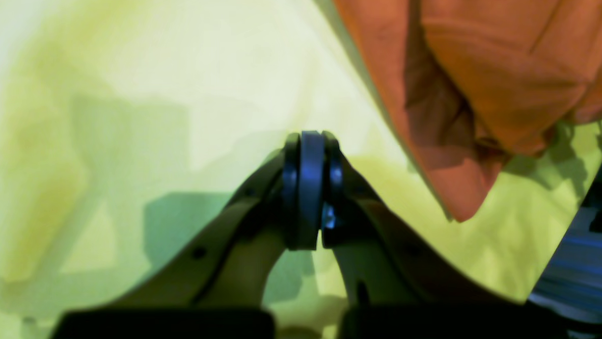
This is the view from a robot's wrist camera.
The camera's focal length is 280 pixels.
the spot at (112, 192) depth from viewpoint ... 12.6 centimetres
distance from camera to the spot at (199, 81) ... 13.7 centimetres
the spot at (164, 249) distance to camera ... 13.0 centimetres
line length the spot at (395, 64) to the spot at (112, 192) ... 15.3 centimetres
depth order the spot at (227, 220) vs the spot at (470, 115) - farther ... the spot at (470, 115)
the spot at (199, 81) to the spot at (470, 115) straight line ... 15.7 centimetres
